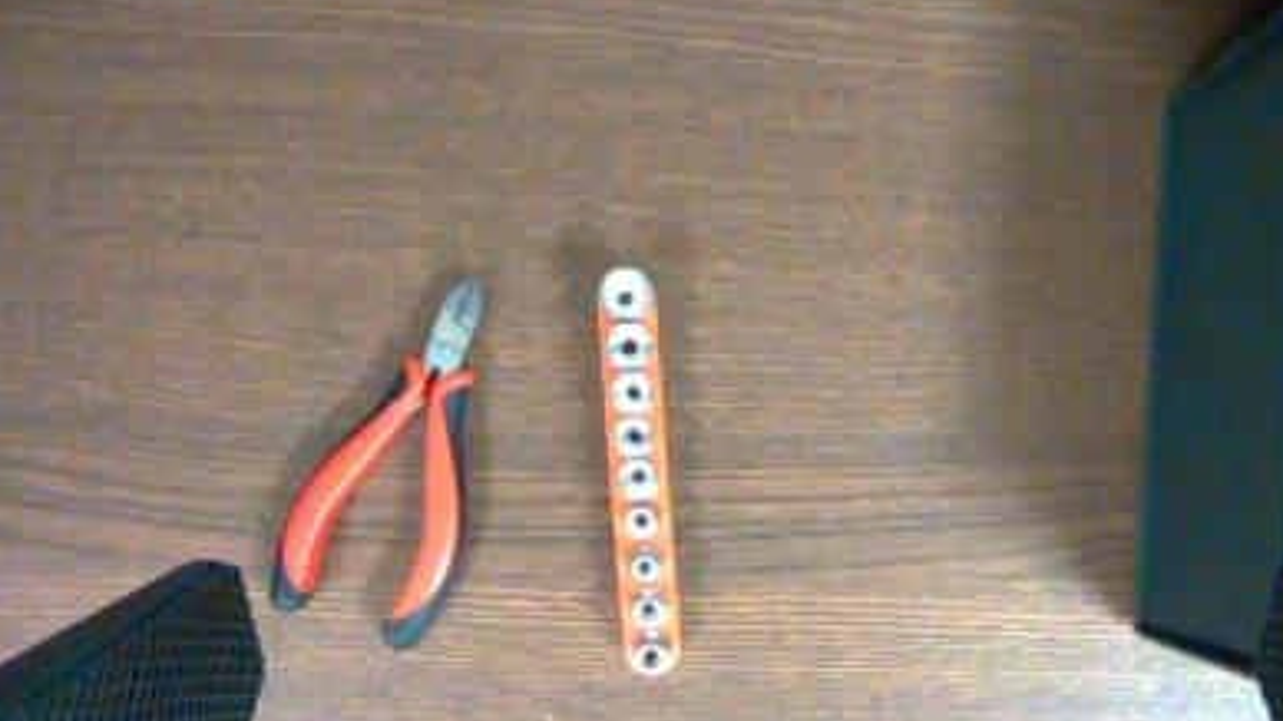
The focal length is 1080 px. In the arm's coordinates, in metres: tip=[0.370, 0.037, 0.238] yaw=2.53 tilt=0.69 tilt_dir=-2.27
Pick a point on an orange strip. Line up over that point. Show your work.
Orange strip: pixel (639, 471)
Spot straight below the gripper: (706, 527)
Error right in the image ~ -0.021 m
Error up in the image ~ 0.016 m
Image right, in the arm's axes = (cos(yaw), sin(yaw)) = (cos(2.53), sin(2.53)) = (-0.819, 0.574)
Image up, in the arm's axes = (-sin(yaw), cos(yaw)) = (-0.574, -0.819)
Move = error right * image right + error up * image up = -0.021 * (-0.819, 0.574) + 0.016 * (-0.574, -0.819) = (0.008, -0.025) m
Target = tip + move = (0.370, 0.037) + (0.008, -0.025) = (0.378, 0.012) m
Length of the move = sqrt(0.008**2 + (-0.025)**2) = 0.026 m
Lined up already (within 0.02 m)? 0.026 >= 0.02, so no
